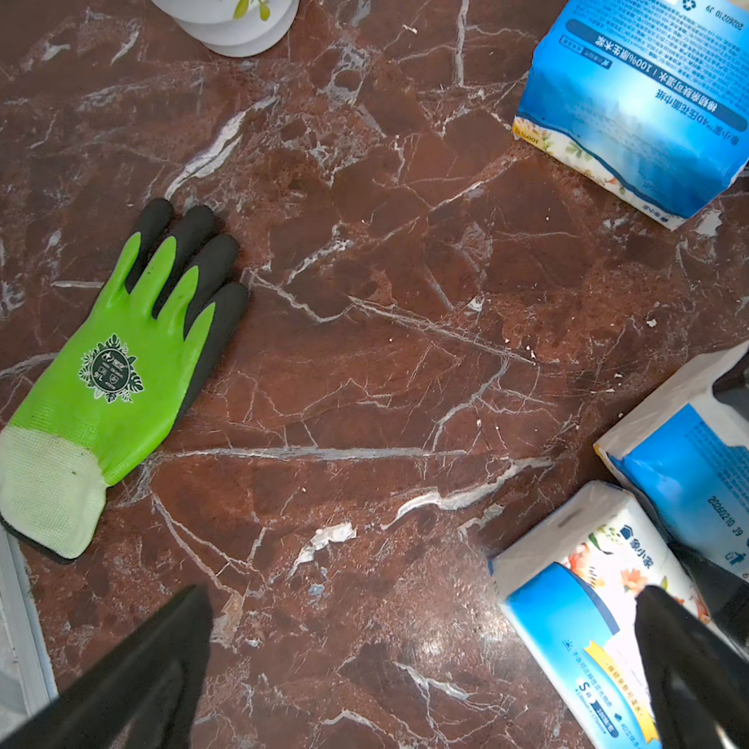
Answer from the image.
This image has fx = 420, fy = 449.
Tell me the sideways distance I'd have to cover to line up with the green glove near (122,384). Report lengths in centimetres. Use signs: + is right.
-21.1
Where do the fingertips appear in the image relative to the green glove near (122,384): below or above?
below
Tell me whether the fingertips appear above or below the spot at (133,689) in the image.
above
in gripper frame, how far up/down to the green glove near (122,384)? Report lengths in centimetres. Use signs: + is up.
-5.1
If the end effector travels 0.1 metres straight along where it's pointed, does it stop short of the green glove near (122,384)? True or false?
true
